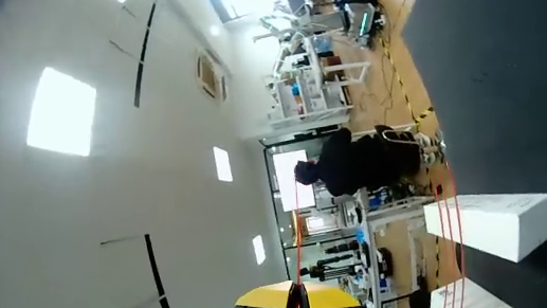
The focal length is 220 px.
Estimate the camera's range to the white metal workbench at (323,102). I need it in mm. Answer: Somewhere near 4420 mm.
